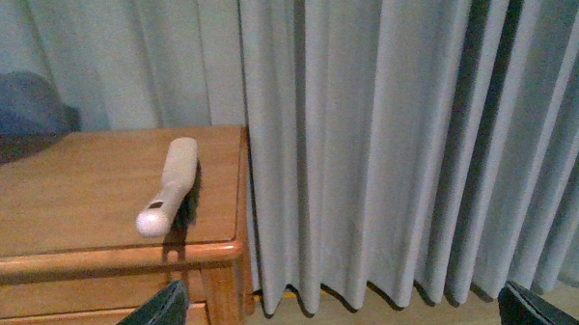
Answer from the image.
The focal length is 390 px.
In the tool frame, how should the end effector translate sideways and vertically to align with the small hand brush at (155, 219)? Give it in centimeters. 13.8 cm to the left; 10.1 cm down
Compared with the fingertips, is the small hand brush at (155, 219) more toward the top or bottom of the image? top
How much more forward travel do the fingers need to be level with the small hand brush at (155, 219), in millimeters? 200 mm
